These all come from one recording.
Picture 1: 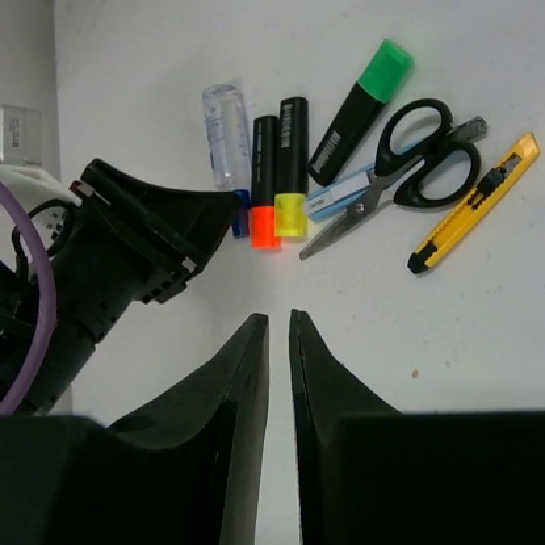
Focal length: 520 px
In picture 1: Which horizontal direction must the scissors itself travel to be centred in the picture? Left
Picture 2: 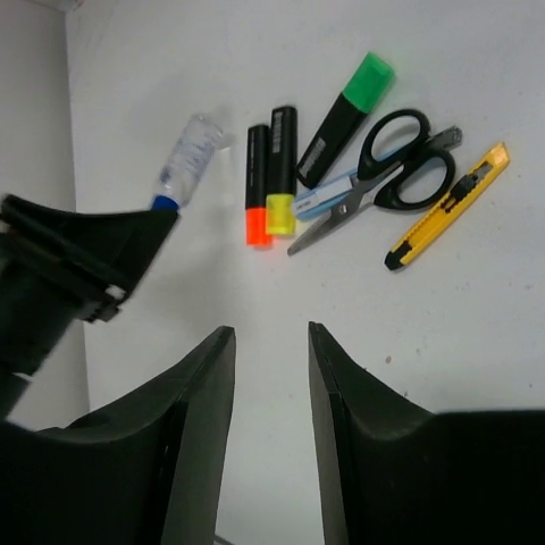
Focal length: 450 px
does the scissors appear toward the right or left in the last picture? Right
